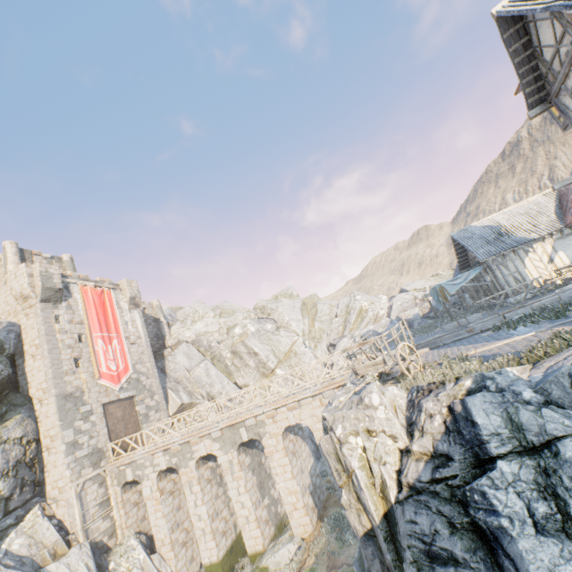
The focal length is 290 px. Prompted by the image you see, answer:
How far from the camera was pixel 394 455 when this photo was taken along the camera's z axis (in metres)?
6.02

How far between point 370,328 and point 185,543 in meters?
24.8

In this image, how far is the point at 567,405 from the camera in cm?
461

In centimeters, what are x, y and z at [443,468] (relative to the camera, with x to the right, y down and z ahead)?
(276, 320, 501)

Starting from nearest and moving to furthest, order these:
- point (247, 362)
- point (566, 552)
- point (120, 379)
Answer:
point (566, 552)
point (120, 379)
point (247, 362)

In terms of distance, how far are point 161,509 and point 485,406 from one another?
20619 mm

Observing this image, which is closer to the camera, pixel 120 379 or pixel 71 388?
pixel 71 388

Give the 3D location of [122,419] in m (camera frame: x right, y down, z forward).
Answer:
(-12.50, 10.24, 21.92)

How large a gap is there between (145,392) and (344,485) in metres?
22.4

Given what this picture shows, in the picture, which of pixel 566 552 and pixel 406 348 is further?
pixel 406 348

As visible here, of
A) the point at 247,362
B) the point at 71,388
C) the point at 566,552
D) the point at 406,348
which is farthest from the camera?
the point at 247,362

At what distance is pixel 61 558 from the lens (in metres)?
14.8

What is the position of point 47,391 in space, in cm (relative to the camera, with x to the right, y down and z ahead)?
(-1538, 678, 1847)

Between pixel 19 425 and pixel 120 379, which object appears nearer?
pixel 19 425

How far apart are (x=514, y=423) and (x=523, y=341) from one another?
510 centimetres

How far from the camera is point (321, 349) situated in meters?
35.3

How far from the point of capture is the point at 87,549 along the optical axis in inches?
616

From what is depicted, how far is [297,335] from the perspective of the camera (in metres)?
36.5

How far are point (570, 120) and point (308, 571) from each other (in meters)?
20.2

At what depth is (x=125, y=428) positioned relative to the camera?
2181 centimetres

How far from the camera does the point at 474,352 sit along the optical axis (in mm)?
9508

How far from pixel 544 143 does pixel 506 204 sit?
20.0 m

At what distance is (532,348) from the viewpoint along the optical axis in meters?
6.82
